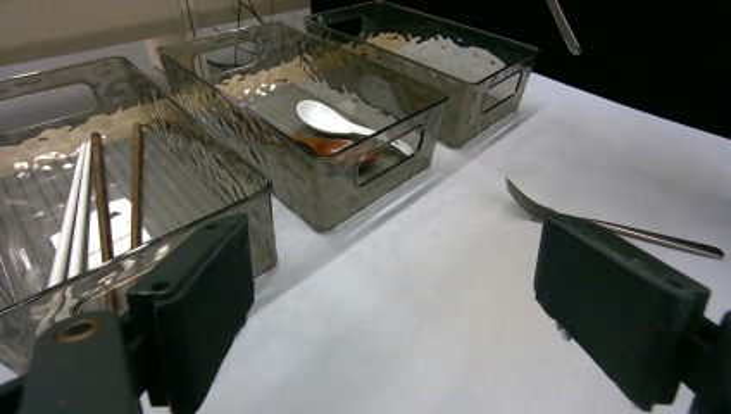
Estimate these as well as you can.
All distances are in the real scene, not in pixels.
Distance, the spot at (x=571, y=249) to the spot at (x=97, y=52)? 170.6 centimeters
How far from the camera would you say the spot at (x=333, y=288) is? 26.9 centimeters
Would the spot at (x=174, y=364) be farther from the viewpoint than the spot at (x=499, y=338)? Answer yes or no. no
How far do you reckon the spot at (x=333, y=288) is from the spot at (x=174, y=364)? 20.9 centimeters
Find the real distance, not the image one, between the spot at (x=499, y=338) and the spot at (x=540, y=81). 45.1 centimeters
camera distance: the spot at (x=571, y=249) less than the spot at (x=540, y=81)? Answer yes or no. yes
